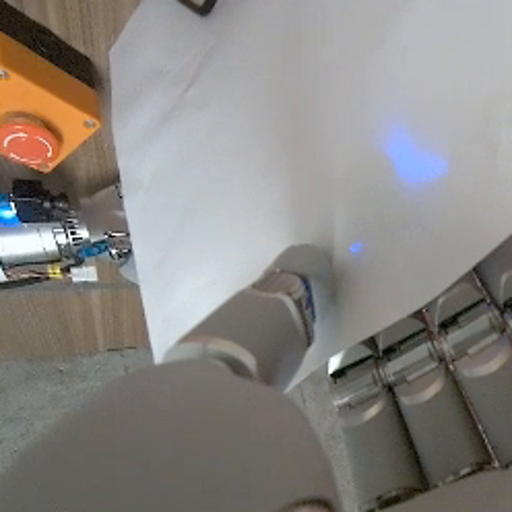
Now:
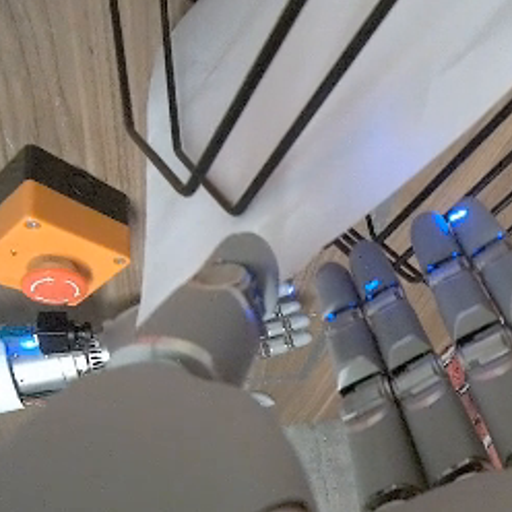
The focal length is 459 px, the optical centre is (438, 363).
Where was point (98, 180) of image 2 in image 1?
[61, 40]
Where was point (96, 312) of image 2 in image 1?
[71, 186]
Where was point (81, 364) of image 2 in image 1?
[60, 238]
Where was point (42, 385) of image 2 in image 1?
[23, 256]
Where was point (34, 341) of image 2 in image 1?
[11, 210]
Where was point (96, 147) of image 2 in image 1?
[56, 2]
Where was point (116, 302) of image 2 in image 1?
[93, 179]
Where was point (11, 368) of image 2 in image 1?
out of view
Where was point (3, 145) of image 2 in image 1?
out of view
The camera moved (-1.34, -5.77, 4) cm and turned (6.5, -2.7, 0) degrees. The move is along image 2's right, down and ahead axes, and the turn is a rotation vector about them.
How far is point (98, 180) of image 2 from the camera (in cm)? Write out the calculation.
In image 1: (61, 40)
Lens distortion: small, but non-square pixels can throw off triangulation
Depth by eye: about 34.8 cm
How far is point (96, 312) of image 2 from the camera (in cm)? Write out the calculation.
In image 1: (71, 186)
Lens distortion: small, but non-square pixels can throw off triangulation
Depth by eye: about 45.4 cm
